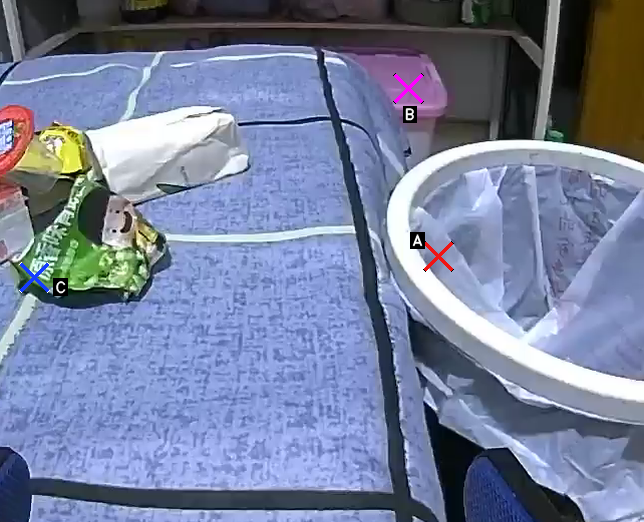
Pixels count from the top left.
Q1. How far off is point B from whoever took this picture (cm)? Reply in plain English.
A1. Point B has a depth from the camera of 108.4 cm.

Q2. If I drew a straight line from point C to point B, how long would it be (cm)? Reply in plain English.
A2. The distance of point C from point B is about 93.0 cm.

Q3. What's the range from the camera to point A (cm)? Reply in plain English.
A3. Point A appears at a camera distance of 38.1 cm.

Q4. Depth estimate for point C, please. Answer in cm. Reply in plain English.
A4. The distance from the camera to point C is 26.0 cm.

